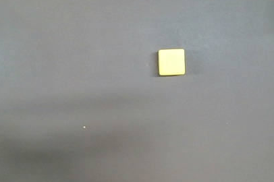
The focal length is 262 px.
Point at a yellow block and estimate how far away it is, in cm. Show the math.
Pixel: (171, 63)
Edges: (157, 62), (185, 62)
Apparent size = 185 - 157 = 28 px
Real size ≈ 5.3 cm
Distance = focal length × real size / apparent size = 262 × 5.3 / 28 = 49.6 cm
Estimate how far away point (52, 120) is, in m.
0.581
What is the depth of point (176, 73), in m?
0.507
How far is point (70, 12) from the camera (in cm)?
54.7
